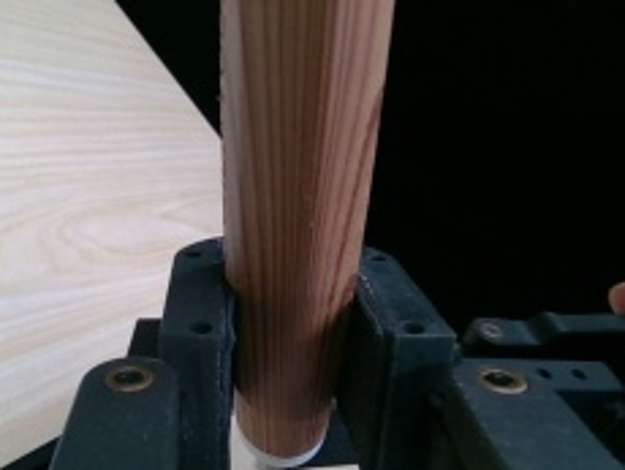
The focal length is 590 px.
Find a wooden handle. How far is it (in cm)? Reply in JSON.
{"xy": [308, 14], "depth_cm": 6.5}
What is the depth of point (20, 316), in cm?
23.6
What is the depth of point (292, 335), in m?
0.092
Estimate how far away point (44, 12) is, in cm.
40.3
